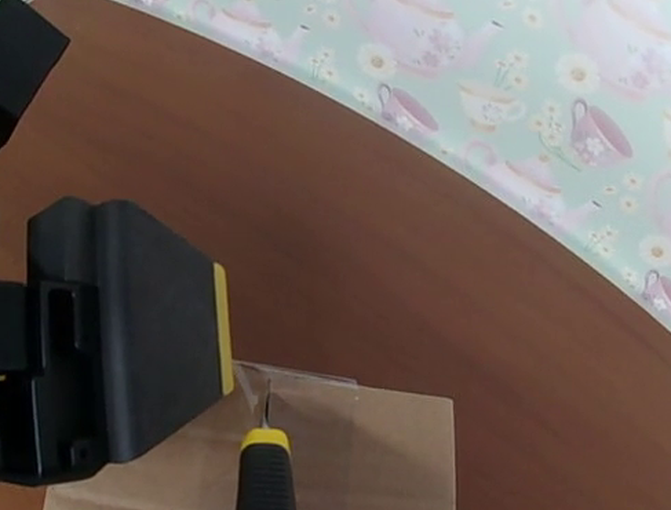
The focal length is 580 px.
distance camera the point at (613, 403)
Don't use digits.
forty-three centimetres

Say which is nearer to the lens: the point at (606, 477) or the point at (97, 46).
the point at (606, 477)

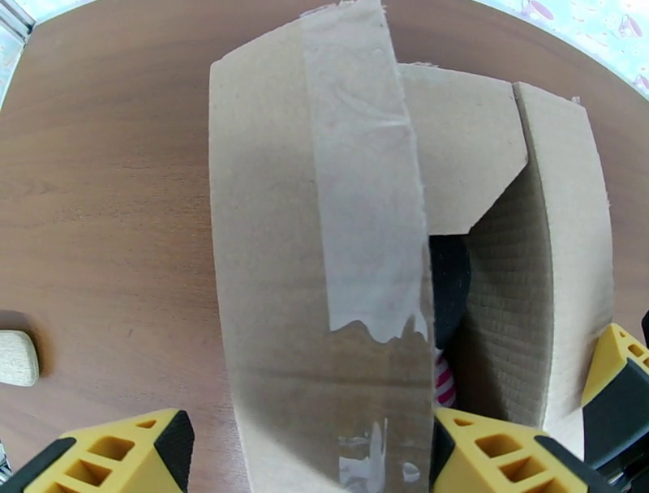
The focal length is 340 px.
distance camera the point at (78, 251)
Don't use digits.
twenty-seven centimetres

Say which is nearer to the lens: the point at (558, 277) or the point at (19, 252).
the point at (558, 277)

